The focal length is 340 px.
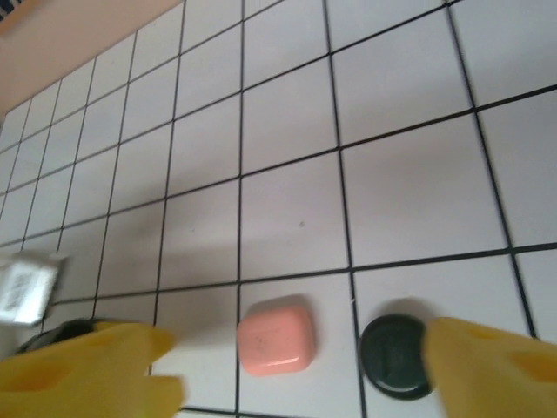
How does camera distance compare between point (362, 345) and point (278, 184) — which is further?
point (278, 184)

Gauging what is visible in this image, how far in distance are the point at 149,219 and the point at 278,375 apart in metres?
0.222

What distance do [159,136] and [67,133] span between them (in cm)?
23.1

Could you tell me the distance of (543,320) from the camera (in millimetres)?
187

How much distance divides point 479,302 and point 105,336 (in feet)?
0.673

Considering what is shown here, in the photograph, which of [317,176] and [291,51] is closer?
[317,176]

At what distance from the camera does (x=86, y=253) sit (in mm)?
421

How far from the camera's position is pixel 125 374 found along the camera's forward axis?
82 mm

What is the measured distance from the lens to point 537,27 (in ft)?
0.764

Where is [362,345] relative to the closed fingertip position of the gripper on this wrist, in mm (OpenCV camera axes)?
(51, 49, 122)

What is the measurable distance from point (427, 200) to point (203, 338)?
0.702 feet

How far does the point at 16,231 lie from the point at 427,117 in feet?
1.961

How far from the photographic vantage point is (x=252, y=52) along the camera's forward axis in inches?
14.66

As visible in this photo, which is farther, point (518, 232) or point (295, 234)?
point (295, 234)

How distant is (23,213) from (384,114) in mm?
558

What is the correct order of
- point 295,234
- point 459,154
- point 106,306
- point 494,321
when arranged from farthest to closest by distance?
point 106,306 → point 295,234 → point 459,154 → point 494,321

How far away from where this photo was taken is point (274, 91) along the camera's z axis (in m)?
0.340

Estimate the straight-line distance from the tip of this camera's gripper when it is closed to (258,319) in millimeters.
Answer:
169

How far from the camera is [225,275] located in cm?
30.5

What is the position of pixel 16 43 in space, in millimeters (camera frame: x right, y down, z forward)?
(-418, -270, 546)

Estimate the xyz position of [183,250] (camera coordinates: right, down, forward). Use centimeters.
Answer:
(-9.4, 3.7, 34.0)

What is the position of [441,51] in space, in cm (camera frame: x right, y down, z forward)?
(12.6, -12.4, 26.3)

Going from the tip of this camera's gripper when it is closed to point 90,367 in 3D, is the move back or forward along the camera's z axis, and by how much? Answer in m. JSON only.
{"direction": "back", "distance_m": 0.025}

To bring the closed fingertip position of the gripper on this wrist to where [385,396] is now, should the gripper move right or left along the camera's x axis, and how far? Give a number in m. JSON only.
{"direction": "right", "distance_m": 0.066}

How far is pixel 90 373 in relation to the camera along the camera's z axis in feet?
0.223

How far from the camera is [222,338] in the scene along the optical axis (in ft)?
0.944

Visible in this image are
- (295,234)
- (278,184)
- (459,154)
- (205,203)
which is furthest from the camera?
(205,203)
